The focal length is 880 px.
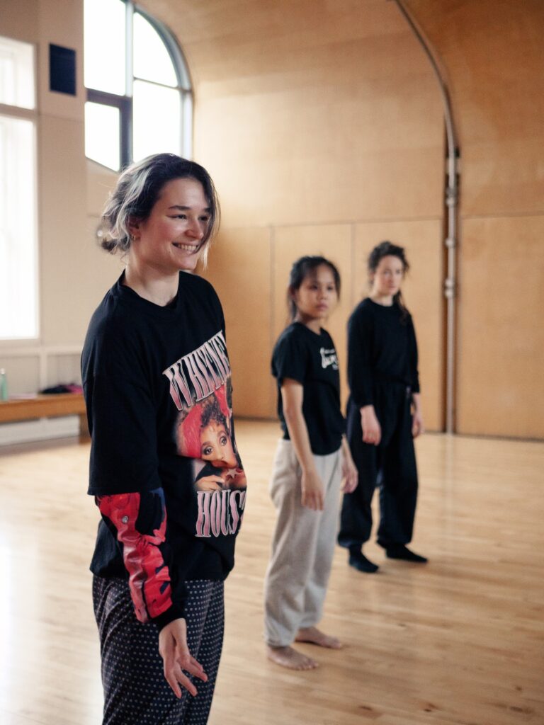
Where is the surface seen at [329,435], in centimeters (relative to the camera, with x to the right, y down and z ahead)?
(20, 25, 304)

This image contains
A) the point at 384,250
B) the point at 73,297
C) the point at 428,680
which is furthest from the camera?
the point at 73,297

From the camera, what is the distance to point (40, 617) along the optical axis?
3.45 meters

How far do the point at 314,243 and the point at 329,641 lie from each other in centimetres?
672

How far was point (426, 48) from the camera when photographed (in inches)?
329

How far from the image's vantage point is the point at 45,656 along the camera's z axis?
120 inches

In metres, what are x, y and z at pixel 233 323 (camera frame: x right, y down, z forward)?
(-0.44, -0.45, 10.00)

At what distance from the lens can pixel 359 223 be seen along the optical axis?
30.0 ft

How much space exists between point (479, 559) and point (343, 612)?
1043 mm

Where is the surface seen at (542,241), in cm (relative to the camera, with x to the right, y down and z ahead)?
(254, -114, 821)

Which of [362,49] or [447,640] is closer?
[447,640]

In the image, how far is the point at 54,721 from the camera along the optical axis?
255cm

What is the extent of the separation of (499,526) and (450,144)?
15.6ft

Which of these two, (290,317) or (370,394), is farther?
(370,394)

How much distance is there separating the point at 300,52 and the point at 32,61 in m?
2.76

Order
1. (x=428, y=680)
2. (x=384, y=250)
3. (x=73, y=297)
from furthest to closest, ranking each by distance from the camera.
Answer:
(x=73, y=297)
(x=384, y=250)
(x=428, y=680)

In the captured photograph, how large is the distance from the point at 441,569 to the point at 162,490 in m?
2.92

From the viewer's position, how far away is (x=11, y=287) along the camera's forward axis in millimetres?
8445

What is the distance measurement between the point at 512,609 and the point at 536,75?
5.98 m

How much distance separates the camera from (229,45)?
9461 millimetres

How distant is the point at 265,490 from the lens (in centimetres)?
599

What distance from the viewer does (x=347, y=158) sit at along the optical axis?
361 inches

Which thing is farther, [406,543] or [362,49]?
[362,49]
